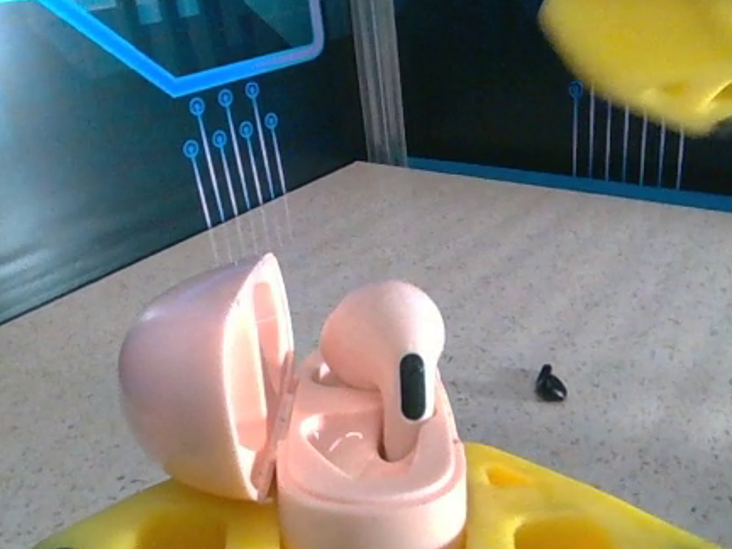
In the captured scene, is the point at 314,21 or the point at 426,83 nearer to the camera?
the point at 314,21

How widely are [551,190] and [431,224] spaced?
0.460 feet

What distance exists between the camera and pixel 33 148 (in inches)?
21.31

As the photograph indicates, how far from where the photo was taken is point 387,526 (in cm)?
6.2

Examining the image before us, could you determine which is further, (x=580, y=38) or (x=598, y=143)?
(x=598, y=143)

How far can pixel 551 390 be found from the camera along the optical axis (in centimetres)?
38.1

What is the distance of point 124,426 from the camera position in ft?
1.338

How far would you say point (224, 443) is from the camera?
0.207 ft

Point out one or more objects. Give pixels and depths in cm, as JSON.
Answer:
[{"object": "pink charging case", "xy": [370, 504], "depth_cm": 6.2}]

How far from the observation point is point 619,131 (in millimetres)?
676

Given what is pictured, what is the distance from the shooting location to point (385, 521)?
0.062 m

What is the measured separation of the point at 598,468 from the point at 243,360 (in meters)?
0.304

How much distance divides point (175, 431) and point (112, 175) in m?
0.588

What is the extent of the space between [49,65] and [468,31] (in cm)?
44.1

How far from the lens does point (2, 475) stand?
38.0 centimetres

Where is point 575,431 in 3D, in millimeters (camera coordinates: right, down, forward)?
(112, 84, 358)

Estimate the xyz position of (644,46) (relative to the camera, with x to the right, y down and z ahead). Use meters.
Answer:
(0.036, -0.029, 0.083)

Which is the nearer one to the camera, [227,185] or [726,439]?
[726,439]
